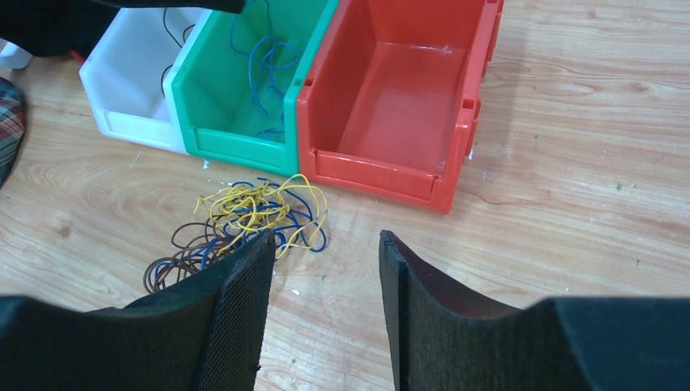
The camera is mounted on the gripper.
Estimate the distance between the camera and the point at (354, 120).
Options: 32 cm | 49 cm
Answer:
32 cm
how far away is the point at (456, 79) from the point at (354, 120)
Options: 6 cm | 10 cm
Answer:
10 cm
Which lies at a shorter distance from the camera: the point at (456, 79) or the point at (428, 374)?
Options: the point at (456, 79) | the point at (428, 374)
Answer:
the point at (428, 374)
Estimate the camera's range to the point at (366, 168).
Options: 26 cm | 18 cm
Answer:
26 cm
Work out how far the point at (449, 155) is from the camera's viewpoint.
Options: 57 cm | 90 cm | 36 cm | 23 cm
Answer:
23 cm
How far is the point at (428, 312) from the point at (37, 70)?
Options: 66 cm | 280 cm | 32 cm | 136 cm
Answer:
66 cm
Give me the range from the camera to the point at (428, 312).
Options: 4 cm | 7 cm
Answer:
7 cm
